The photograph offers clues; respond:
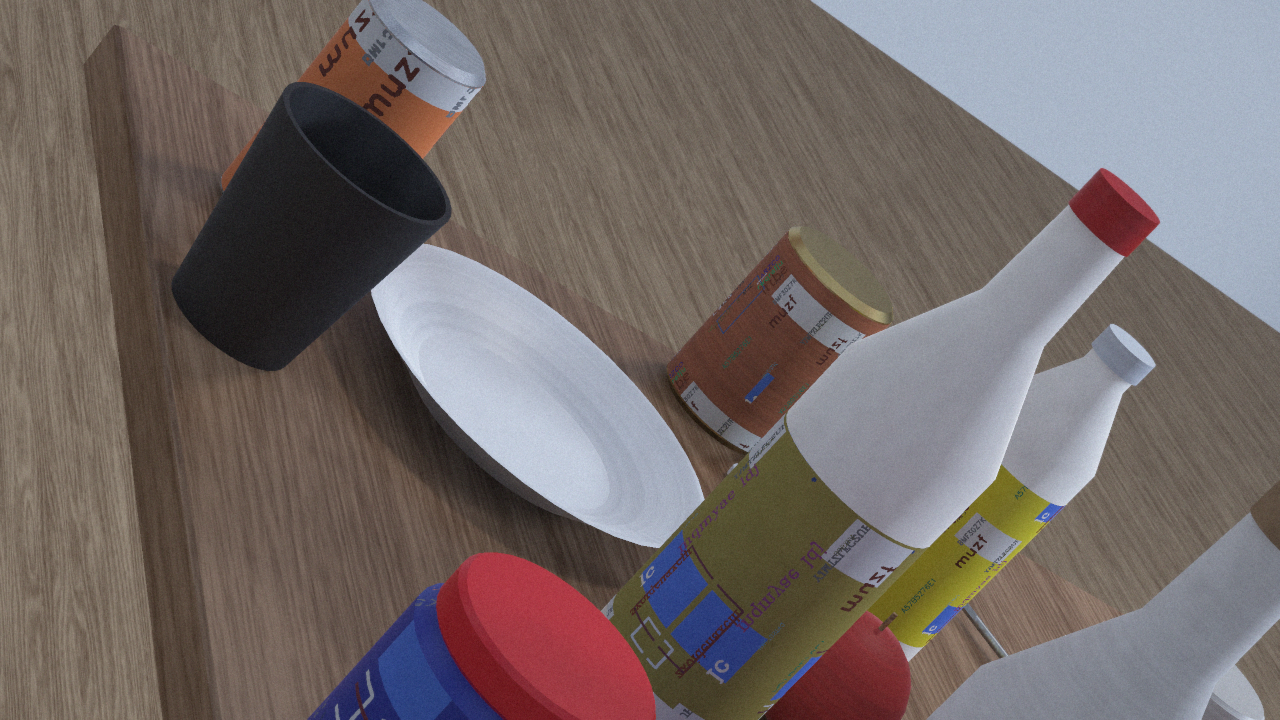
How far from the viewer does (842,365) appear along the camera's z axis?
0.984 metres

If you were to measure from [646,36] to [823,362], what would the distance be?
3.561 meters

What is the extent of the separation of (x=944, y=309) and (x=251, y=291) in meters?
0.284

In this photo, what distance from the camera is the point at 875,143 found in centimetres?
551.2

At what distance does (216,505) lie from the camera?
3.186 ft

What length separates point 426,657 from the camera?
2.579ft

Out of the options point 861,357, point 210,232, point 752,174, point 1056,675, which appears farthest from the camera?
point 752,174

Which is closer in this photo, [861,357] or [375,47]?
[861,357]

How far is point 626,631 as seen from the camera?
3.329 ft

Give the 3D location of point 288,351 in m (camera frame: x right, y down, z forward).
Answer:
(-0.147, -0.004, 1.080)

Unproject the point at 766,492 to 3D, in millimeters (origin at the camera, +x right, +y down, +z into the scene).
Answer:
(48, 50, 986)

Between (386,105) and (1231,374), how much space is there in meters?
5.335

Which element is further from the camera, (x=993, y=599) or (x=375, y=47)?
(x=993, y=599)

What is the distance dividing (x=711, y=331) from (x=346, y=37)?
317 millimetres

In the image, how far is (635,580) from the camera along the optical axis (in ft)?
3.372

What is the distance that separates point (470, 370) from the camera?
1221mm

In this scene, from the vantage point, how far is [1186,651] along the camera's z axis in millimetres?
786
